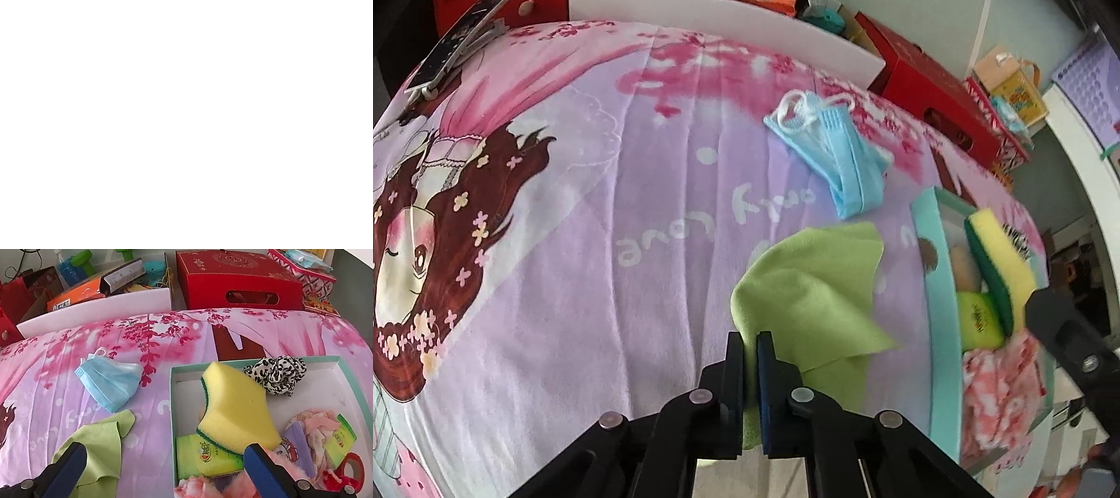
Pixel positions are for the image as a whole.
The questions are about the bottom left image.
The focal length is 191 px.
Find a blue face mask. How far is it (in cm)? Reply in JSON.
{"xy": [108, 383], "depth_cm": 22.7}
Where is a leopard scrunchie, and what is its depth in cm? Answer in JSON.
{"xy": [276, 372], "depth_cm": 19.0}
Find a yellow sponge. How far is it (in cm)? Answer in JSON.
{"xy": [238, 408], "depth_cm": 14.8}
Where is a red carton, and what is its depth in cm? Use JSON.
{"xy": [238, 281], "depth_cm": 37.1}
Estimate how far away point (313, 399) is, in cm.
20.8
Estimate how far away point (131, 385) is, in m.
0.24
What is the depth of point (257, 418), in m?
0.15
